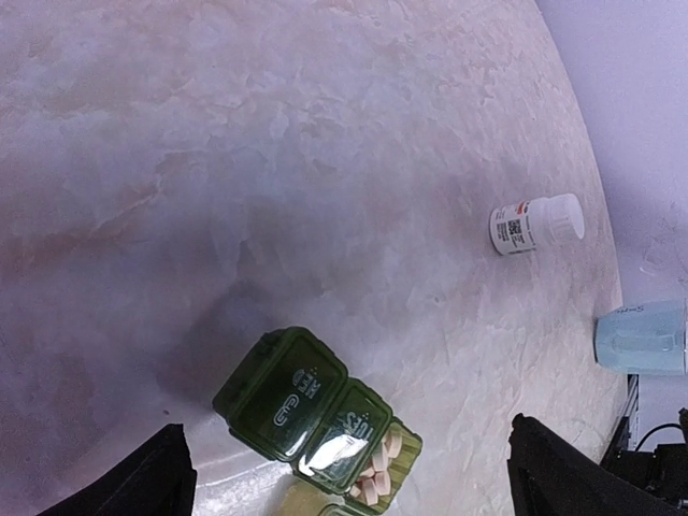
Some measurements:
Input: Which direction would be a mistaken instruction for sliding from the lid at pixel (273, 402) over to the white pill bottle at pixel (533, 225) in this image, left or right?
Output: left
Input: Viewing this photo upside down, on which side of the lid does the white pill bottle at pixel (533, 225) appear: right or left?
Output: left
